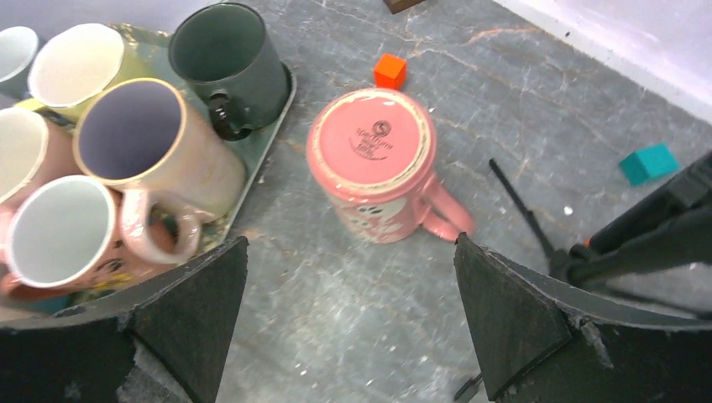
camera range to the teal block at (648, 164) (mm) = 302
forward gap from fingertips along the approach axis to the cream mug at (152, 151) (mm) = 145
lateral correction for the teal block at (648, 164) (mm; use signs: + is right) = +249
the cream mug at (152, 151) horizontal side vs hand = left
